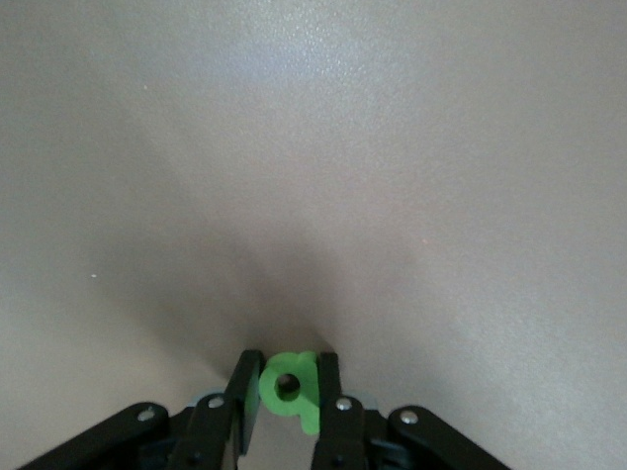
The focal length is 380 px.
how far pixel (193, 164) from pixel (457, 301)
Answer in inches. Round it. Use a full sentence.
The actual distance between pixel (193, 164) and pixel (457, 301) is close to 5 in.
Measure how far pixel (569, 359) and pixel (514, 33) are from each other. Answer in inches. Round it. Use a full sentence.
The distance separating pixel (569, 359) and pixel (514, 33) is roughly 5 in.
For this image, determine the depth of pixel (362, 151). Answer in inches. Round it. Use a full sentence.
The camera's distance to pixel (362, 151) comes out to 6 in.
